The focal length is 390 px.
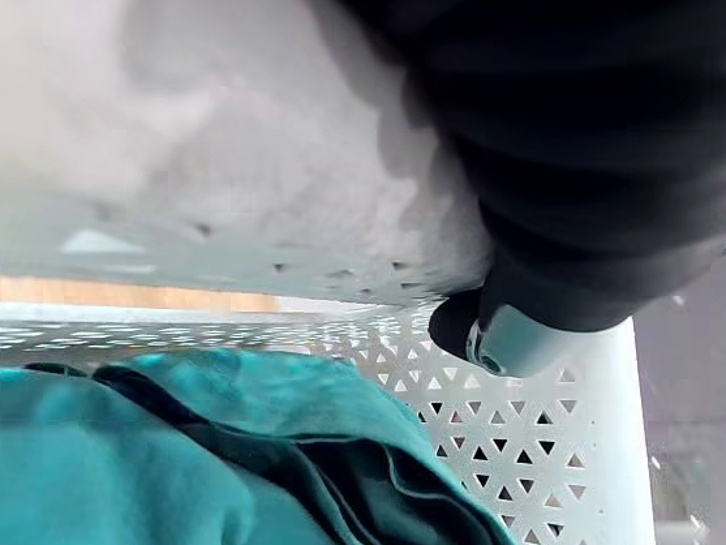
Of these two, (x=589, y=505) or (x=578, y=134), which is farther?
(x=589, y=505)

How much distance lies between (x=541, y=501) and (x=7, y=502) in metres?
0.183

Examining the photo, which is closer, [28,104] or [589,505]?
[28,104]

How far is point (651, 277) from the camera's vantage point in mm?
70

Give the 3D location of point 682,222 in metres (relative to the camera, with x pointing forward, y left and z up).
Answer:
(0.058, -0.049, 0.008)

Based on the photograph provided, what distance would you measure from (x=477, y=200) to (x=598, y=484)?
155mm

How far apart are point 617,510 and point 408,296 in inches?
5.32

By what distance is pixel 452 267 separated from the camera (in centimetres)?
9.7

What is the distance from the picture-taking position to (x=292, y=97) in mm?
57

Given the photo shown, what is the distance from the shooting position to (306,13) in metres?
0.042

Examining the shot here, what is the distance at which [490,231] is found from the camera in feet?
0.261

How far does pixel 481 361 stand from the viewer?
12.2 cm

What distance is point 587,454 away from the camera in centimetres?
16.3

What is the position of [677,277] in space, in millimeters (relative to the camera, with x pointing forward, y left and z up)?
(70, -59, -1)

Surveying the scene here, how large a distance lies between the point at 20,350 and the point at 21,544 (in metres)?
0.060

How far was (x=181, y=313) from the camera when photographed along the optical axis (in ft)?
0.345

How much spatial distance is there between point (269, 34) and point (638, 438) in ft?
0.653

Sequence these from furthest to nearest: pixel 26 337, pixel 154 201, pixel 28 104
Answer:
pixel 26 337, pixel 154 201, pixel 28 104

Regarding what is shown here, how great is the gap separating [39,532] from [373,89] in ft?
0.365

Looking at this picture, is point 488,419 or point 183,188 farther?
point 488,419

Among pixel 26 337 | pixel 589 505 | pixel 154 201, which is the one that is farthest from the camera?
pixel 589 505

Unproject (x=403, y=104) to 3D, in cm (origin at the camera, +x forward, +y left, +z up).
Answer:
(5.6, -0.6, 2.3)

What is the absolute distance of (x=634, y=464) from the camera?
15.6 cm
